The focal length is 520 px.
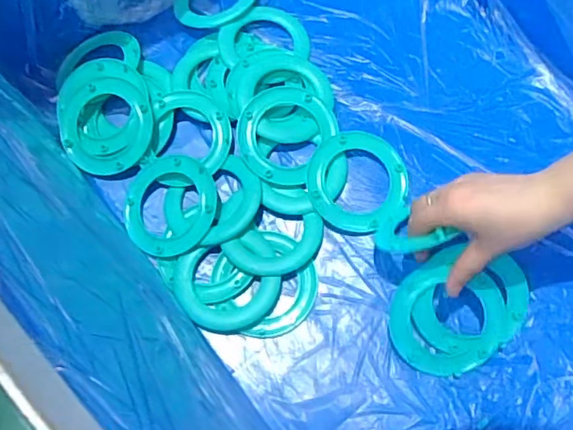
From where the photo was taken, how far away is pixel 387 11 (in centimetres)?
63.5

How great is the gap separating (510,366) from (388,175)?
0.221 metres

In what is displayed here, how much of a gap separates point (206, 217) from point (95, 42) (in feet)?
0.882

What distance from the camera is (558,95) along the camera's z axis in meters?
0.584

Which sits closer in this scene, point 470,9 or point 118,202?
point 118,202

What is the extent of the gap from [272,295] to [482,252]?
205 millimetres

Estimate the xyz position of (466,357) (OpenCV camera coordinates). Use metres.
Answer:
(0.170, 0.135, 0.492)

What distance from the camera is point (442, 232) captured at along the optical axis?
440 millimetres

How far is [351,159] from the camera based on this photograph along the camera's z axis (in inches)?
21.83

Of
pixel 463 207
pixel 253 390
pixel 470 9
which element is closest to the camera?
pixel 463 207

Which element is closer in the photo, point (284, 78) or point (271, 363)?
point (271, 363)

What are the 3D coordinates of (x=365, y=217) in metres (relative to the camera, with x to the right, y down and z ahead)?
(0.081, 0.003, 0.535)

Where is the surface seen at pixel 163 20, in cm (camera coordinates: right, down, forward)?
(-15.1, -23.9, 64.1)

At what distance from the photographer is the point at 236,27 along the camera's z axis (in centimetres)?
61.5

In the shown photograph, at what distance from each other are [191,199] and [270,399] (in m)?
0.225

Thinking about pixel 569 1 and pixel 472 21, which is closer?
pixel 569 1

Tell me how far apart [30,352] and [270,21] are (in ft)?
1.931

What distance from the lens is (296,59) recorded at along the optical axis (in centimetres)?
59.9

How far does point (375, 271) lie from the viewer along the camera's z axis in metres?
0.526

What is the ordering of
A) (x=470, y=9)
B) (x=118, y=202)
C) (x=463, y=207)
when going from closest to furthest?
1. (x=463, y=207)
2. (x=118, y=202)
3. (x=470, y=9)

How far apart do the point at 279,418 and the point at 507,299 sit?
0.793 ft

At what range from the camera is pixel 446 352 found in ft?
1.620

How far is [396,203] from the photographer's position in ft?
1.772
